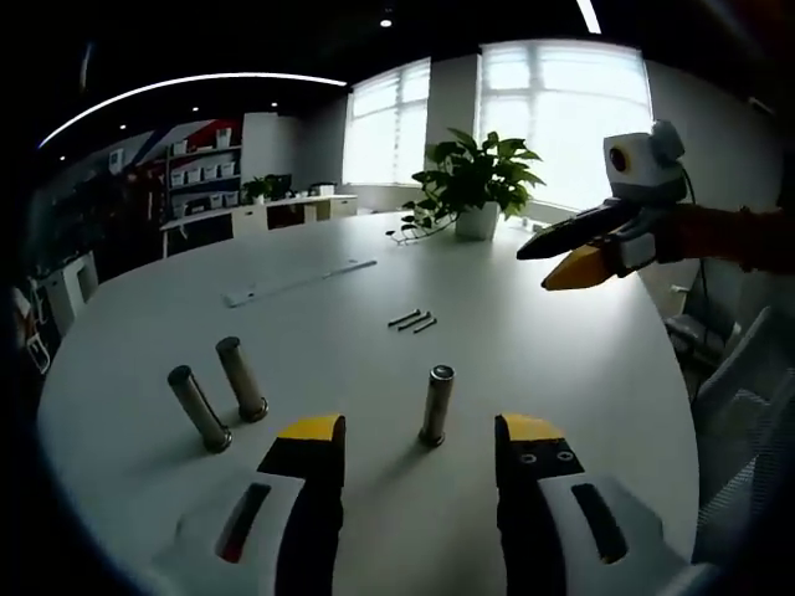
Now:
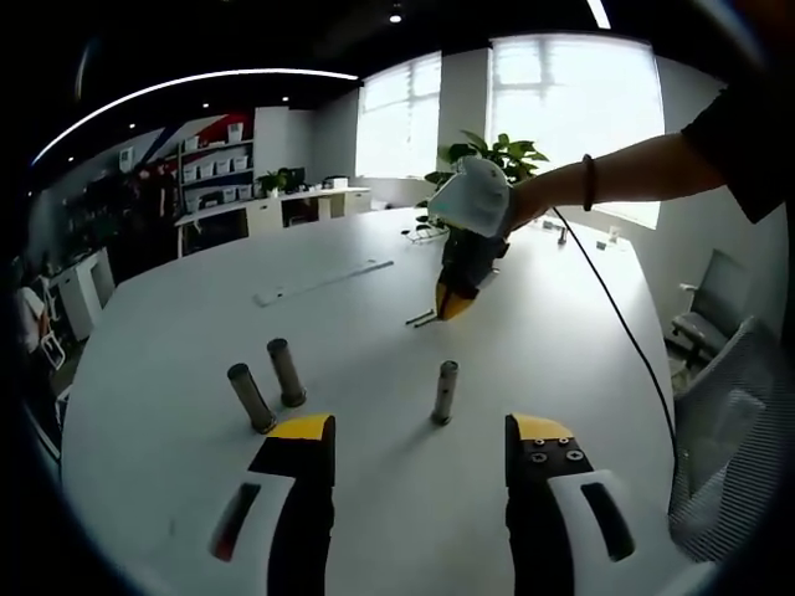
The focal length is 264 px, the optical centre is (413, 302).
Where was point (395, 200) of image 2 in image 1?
[381, 207]
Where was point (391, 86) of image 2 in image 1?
[380, 92]
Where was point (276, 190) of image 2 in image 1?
[262, 196]
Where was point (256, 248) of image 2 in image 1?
[235, 249]
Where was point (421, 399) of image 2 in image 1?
[409, 414]
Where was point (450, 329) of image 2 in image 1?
[437, 331]
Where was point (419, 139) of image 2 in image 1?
[406, 146]
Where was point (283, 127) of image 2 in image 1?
[271, 133]
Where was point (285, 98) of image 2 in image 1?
[274, 104]
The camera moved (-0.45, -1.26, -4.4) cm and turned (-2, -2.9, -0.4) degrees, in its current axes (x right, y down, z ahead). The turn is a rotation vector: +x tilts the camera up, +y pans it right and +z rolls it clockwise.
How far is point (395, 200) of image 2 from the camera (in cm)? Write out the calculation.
Same point in image 1: (381, 207)
Lens distortion: small
With the camera's turn undone = (381, 207) rotated by (2, 2.9, 0.4) degrees = (395, 197)
Shift in y = 197 - 200 = -3 px, too small to triangulate
Estimated depth ≈ 371.8 cm
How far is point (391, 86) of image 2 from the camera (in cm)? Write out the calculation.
Same point in image 1: (380, 92)
Lens distortion: too large to triangulate
Estimated depth ≈ 307.9 cm
